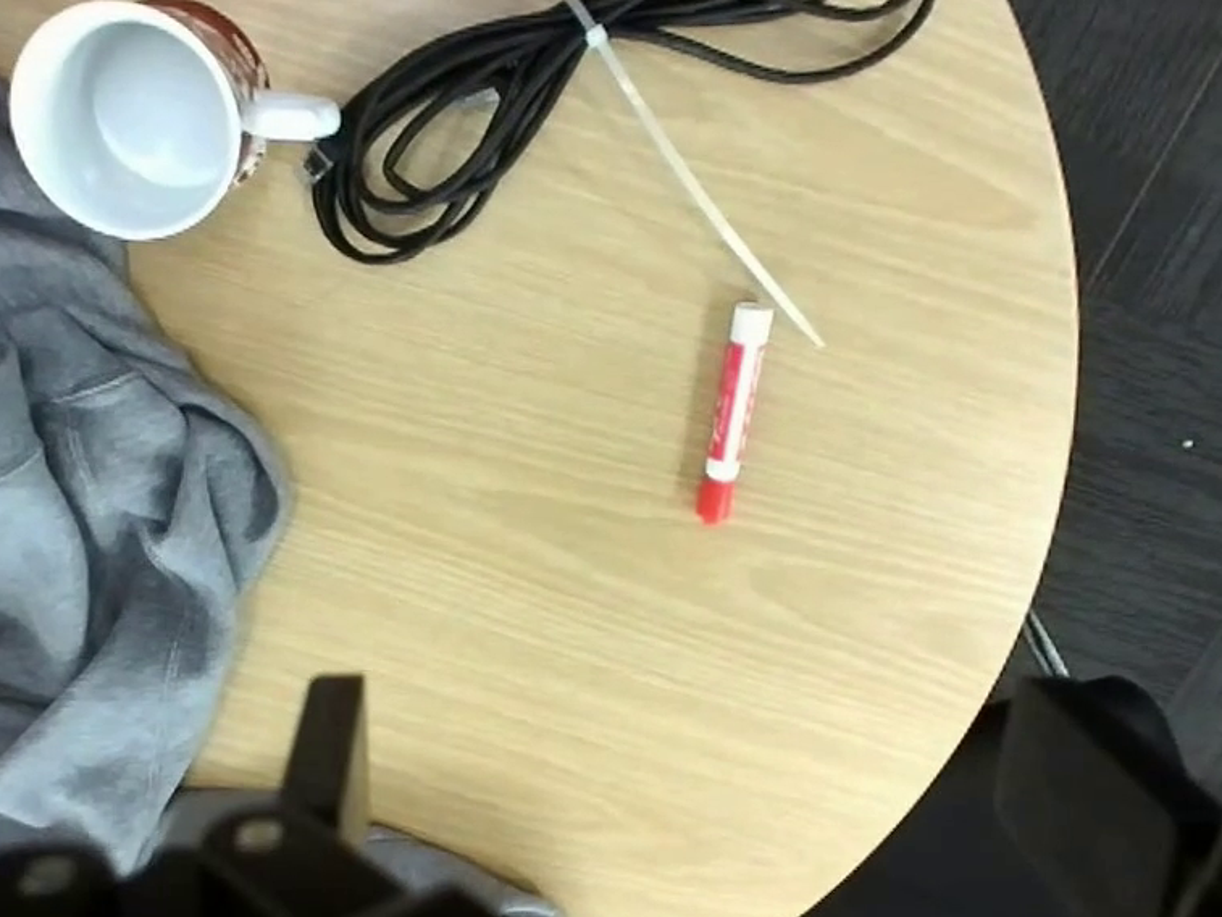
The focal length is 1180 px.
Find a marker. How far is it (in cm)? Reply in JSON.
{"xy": [754, 317], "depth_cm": 59.2}
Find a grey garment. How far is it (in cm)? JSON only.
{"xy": [8, 551], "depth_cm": 58.3}
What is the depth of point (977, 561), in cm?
67.0
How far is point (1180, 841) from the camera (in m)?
0.125
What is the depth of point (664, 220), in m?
0.587
